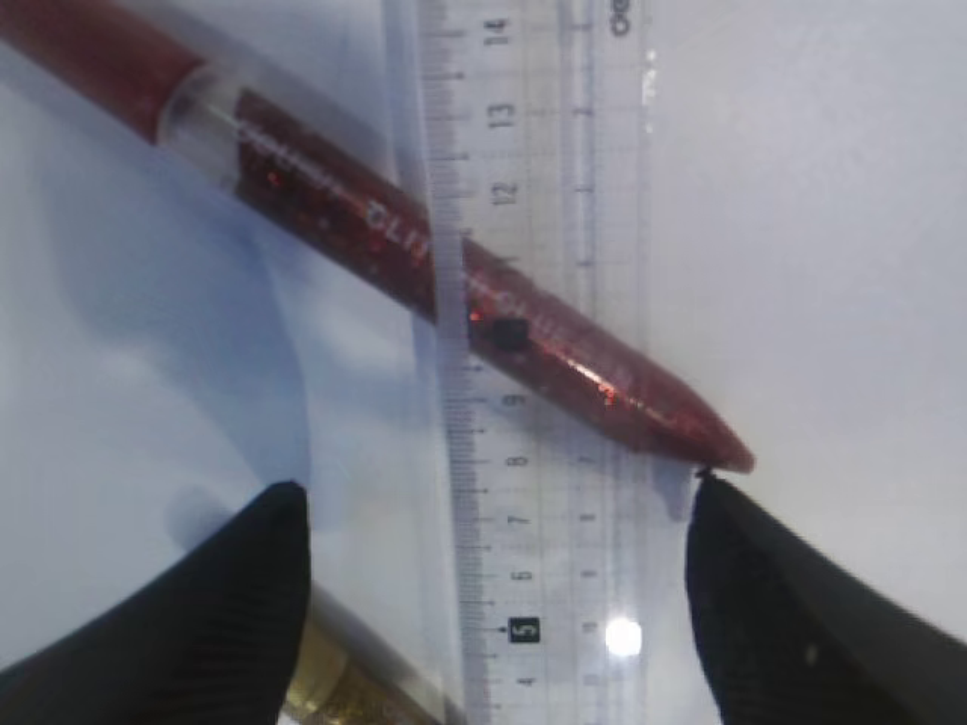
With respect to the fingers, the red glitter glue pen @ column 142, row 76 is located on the left.
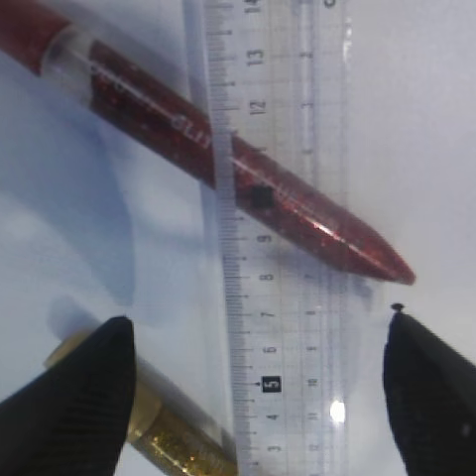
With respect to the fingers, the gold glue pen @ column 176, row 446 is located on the left.
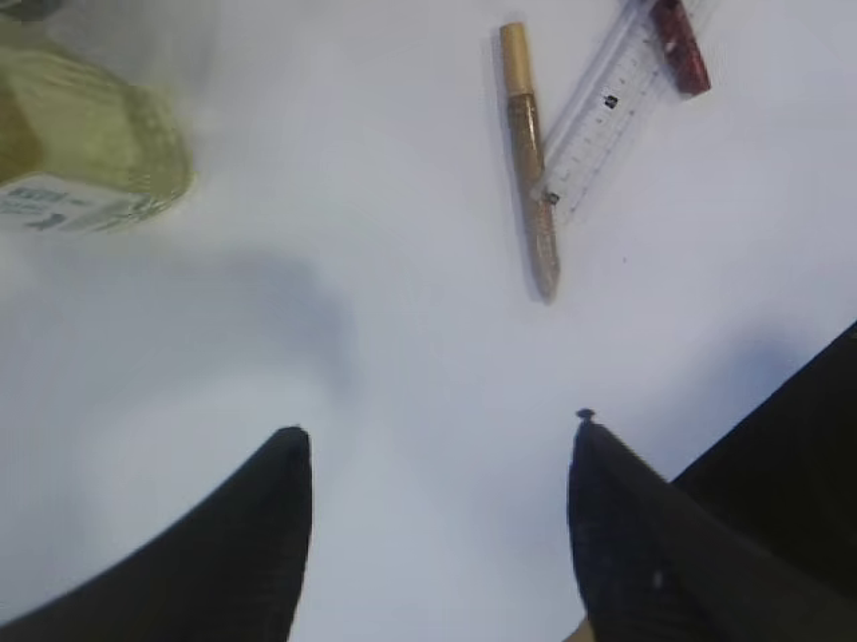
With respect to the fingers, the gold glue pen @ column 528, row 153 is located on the right.
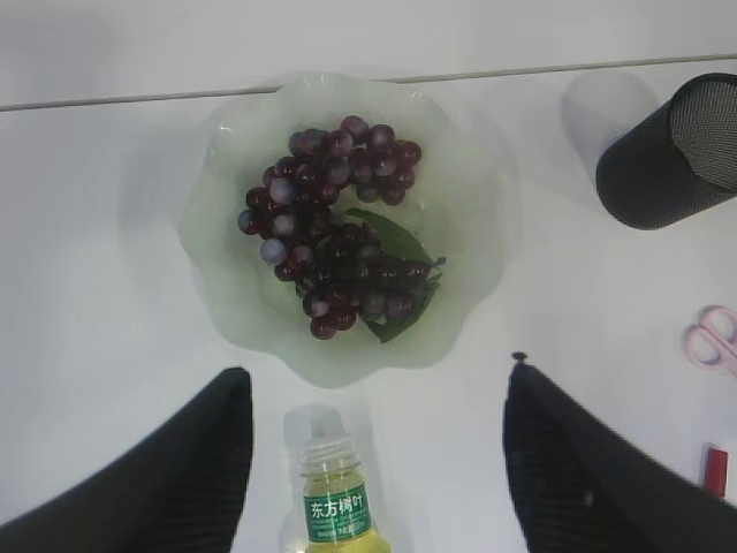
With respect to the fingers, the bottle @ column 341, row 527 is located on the left.
